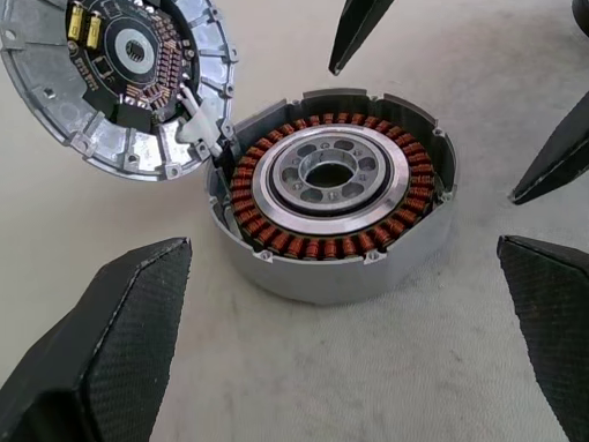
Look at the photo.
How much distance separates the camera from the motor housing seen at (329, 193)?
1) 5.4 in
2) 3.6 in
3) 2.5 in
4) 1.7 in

1)

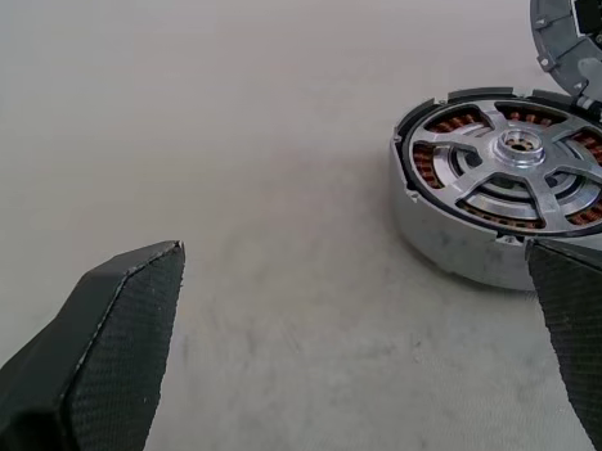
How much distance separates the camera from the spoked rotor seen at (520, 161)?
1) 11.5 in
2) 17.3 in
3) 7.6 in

3)

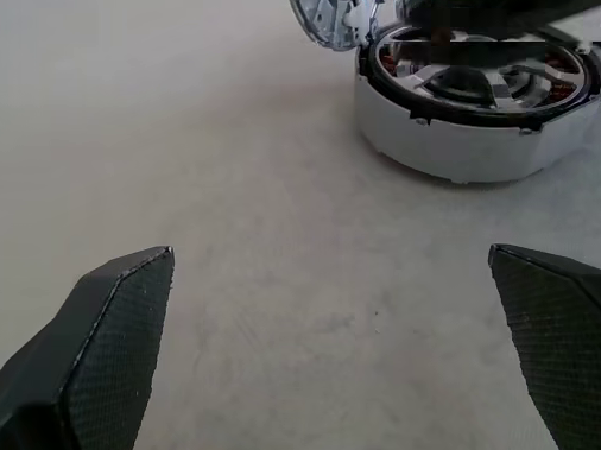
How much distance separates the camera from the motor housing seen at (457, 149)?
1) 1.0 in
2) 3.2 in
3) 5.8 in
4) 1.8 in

3)

